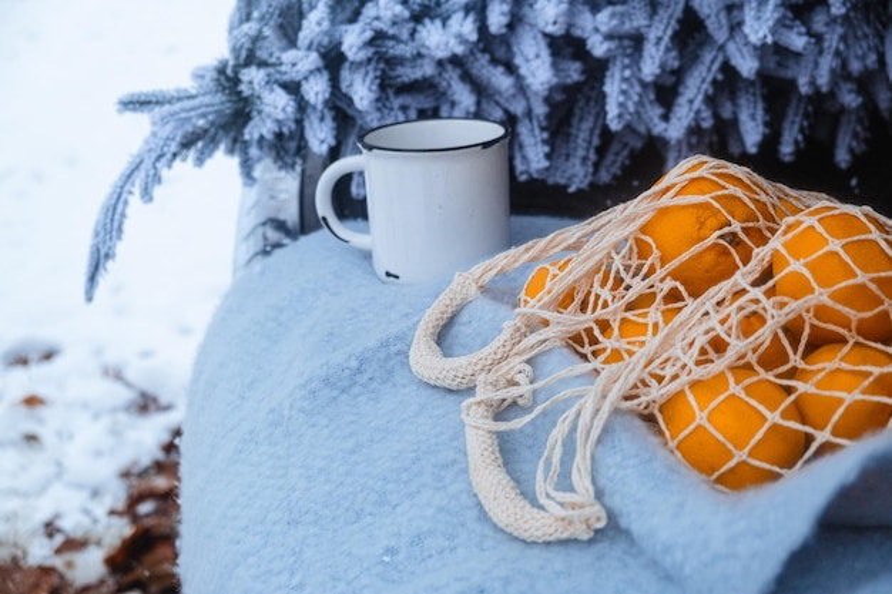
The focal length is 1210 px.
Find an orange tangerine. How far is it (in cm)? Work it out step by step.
Position in the image: (733, 428)
Edge pixels: (660, 406), (804, 449)
Span in the image = sqrt((804 - 660)^2 + (449 - 406)^2) = 150 px
Real span ≈ 6.7 cm
Distance = focal length * real span / span in the image = 1210 * 6.7 / 150 = 54.0 cm
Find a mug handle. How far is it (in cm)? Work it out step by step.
Position in the image: (329, 208)
Edge pixels: (334, 163), (345, 242)
Span in the image = sqrt((345 - 334)^2 + (242 - 163)^2) = 80 px
Real span ≈ 5.5 cm
Distance = focal length * real span / span in the image = 1210 * 5.5 / 80 = 83.2 cm
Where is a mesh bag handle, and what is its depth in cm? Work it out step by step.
Position in the image: (492, 382)
Edge pixels: (489, 259), (517, 536)
Span in the image = sqrt((517 - 489)^2 + (536 - 259)^2) = 278 px
Real span ≈ 13.9 cm
Distance = focal length * real span / span in the image = 1210 * 13.9 / 278 = 60.5 cm
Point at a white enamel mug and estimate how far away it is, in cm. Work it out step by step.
Position in the image: (426, 197)
Edge pixels: (328, 230), (507, 168)
Span in the image = sqrt((507 - 328)^2 + (230 - 168)^2) = 189 px
Real span ≈ 12.0 cm
Distance = focal length * real span / span in the image = 1210 * 12.0 / 189 = 76.8 cm
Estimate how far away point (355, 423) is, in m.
0.665
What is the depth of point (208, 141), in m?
0.899
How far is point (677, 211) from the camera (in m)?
0.610
